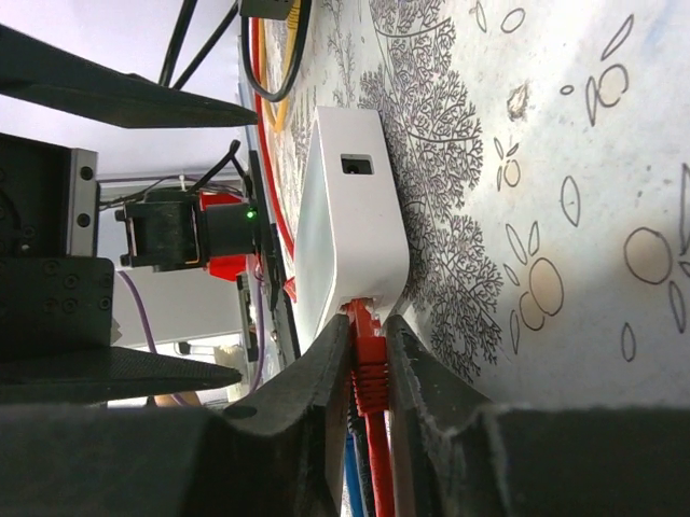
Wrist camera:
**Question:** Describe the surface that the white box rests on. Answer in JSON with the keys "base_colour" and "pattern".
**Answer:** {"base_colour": "pale grey or off-white", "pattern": "dark line drawings of branching plants, leaves and rounded shapes"}

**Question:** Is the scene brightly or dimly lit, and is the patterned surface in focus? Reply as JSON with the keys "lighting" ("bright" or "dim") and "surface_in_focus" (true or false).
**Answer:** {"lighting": "bright", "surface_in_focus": true}

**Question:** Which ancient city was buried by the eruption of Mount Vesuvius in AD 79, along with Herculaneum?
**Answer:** Pompeii

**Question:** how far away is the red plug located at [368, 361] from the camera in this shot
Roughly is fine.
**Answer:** It's roughly 0.13m from the lens.

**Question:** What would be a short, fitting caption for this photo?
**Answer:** Gripper holding a red cable connector

